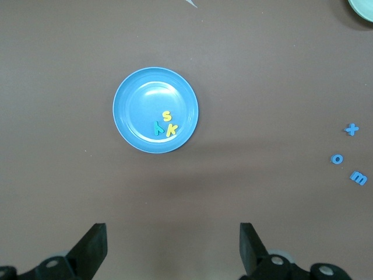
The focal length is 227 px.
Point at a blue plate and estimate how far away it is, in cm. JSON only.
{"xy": [134, 125], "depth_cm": 54.1}
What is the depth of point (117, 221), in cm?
59.7
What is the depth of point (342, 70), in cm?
51.7
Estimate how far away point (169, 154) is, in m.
0.561
